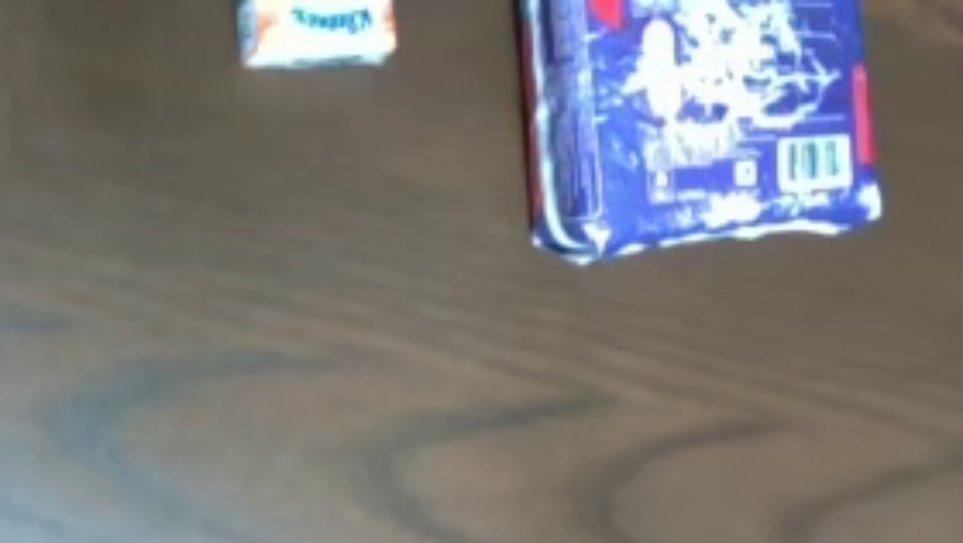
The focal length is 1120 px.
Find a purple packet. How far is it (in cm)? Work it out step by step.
Pixel: (696, 70)
Edges: (527, 85), (859, 54)
Span in the image = √((859 - 527)² + (85 - 54)²) = 333 px
Physical span ≈ 12.5 cm
Distance from the camera = focal length × physical span / span in the image = 1120 × 12.5 / 333 = 42.0 cm
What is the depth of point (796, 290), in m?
0.479
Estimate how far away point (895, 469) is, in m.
0.494
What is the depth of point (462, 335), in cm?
44.1
